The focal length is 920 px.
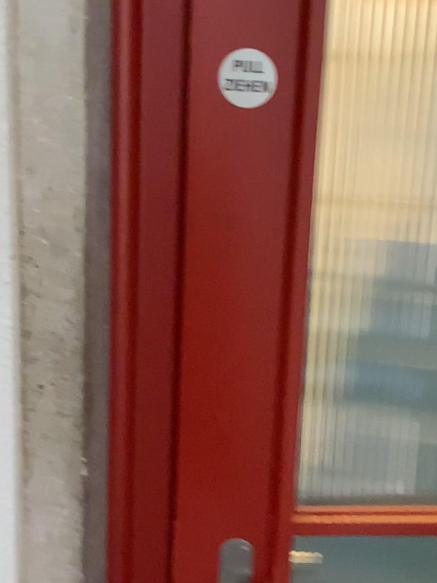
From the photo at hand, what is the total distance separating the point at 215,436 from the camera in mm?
1056

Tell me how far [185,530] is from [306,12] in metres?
0.60

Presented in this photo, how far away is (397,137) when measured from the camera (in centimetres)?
103

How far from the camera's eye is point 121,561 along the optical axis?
1094mm

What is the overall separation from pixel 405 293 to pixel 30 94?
0.50m

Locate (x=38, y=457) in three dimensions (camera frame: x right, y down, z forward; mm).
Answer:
(-186, 172, 951)

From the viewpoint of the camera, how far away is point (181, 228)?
1.00m

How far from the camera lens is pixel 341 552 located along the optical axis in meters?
1.09

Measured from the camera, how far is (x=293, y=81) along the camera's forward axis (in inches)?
37.6

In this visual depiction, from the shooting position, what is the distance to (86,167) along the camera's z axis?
2.92 ft

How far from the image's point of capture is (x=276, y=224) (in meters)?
0.99

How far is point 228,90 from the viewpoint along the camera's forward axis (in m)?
0.96

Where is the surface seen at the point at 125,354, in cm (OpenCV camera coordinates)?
(-11, 7, 104)

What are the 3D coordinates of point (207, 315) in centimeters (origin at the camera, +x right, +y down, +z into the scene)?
(-1, 3, 102)

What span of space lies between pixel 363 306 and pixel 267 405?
17 centimetres
